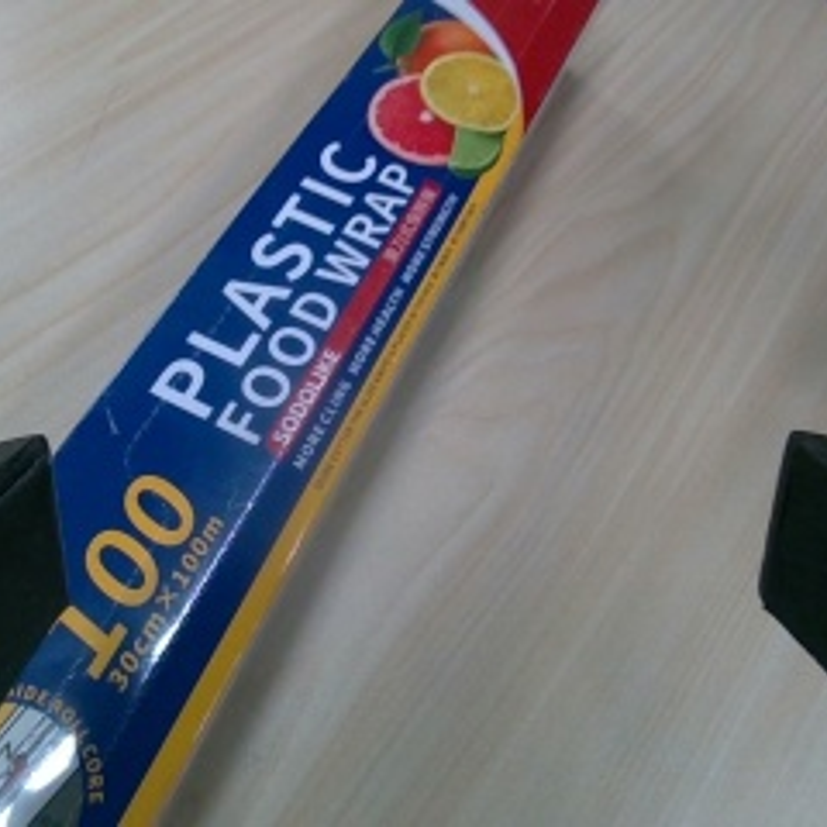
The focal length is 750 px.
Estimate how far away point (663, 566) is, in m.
0.212
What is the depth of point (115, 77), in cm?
25.2
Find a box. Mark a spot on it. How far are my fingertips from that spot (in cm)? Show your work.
Where the fingertips would meet: pixel (401, 463), depth ≈ 11.4 cm
Box: pixel (298, 380), depth ≈ 15.7 cm
Forward = object depth - fingertip depth = 15.7 - 11.4 = 4.3 cm
Right of the fingertips ≈ -1.8 cm
Down from the fingertips ≈ -1.4 cm
Straight-line distance = √(forward² + right² + down²) = √(4.3² + (-1.8)² + (-1.4)²) = 4.9 cm
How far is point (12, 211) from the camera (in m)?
0.225
